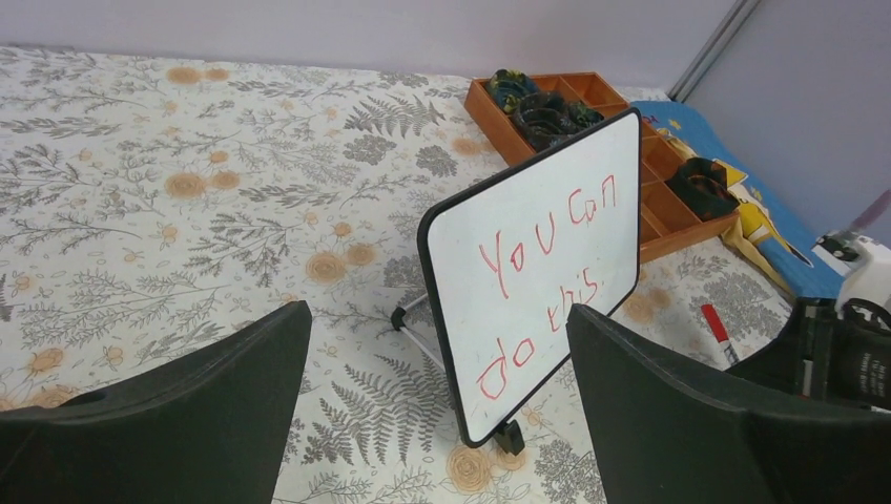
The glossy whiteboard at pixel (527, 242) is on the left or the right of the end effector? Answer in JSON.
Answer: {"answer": "right"}
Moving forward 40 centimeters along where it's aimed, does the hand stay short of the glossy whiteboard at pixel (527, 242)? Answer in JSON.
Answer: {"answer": false}
